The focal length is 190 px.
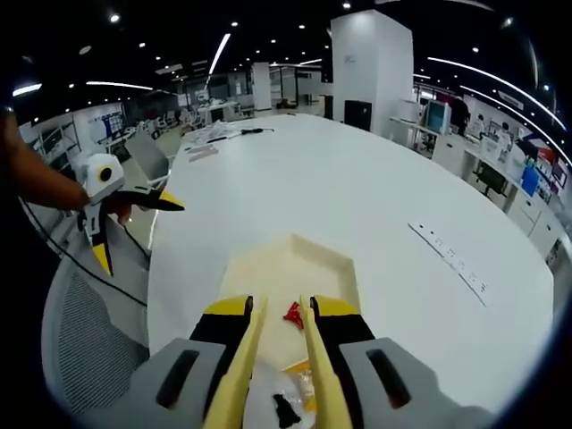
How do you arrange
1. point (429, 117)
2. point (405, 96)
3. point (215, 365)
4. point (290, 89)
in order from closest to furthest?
1. point (215, 365)
2. point (429, 117)
3. point (405, 96)
4. point (290, 89)

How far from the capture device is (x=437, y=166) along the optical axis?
2.234 ft

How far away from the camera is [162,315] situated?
0.777 feet

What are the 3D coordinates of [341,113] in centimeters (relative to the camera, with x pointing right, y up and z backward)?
(100.9, 175.9, -280.1)

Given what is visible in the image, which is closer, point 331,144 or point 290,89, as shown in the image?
point 331,144

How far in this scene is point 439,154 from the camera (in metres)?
1.530

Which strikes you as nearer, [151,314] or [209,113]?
[151,314]

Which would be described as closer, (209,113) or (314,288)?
(314,288)

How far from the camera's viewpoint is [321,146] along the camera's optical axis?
82.6cm

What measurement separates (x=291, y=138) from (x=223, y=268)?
0.801m

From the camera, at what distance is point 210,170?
0.673 metres

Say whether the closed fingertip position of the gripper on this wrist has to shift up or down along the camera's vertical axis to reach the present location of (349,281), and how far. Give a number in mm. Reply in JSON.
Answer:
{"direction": "down", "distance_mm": 45}

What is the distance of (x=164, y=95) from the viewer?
178.05 inches

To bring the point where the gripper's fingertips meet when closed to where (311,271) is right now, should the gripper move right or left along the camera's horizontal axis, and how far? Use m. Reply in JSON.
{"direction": "right", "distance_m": 0.036}

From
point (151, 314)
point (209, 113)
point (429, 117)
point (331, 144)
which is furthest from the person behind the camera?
point (209, 113)

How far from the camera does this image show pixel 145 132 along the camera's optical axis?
49.37 inches

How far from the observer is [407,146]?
8.599ft

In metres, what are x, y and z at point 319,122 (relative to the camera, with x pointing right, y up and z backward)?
(0.277, 0.704, -1.301)

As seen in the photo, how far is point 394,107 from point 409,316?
3136mm

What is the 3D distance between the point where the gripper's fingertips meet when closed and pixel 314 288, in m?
0.167

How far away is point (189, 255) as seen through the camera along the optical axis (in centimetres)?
34.5

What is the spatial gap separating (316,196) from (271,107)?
6128 millimetres

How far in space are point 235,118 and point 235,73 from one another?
1906 millimetres

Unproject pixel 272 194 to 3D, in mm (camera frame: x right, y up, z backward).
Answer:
(-30, 57, -509)

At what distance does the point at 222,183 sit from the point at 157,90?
6.924 metres

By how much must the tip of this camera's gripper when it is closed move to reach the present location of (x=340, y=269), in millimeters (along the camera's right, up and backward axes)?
(81, -33, -162)

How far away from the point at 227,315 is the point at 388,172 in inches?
27.62
